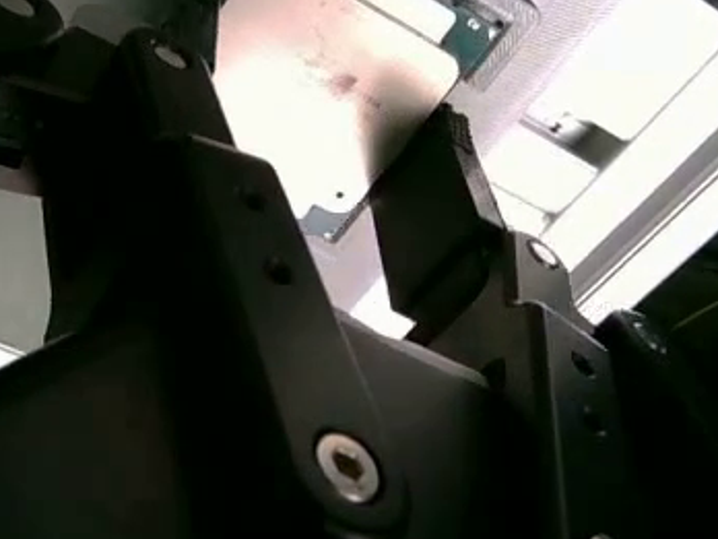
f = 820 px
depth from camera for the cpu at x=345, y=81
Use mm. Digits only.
147

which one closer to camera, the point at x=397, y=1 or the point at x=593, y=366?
point at x=593, y=366

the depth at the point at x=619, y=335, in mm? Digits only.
126

